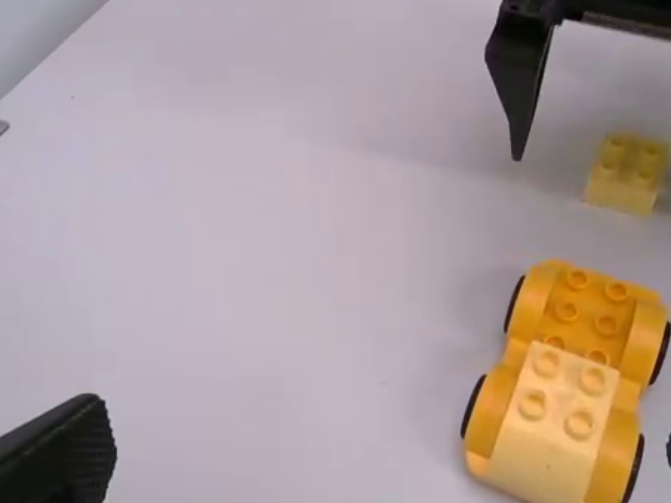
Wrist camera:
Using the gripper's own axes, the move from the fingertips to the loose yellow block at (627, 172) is 113 millimeters to the right, 31 millimeters down and 186 millimeters forward.
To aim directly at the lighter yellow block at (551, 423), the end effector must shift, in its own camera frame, down.
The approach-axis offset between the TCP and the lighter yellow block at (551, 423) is 71 millimeters.
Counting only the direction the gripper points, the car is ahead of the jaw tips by 121 millimeters.
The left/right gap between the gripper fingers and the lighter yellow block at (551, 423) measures 53 millimeters to the right.
